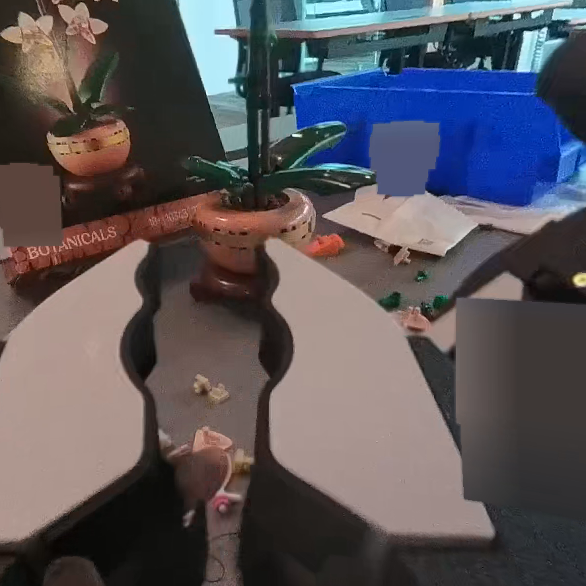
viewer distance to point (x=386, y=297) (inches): 15.1
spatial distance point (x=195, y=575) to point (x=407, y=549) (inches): 6.4
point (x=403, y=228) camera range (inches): 18.6
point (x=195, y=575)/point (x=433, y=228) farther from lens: point (x=433, y=228)
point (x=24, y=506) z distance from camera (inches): 2.5
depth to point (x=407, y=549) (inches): 2.6
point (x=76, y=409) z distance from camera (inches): 3.0
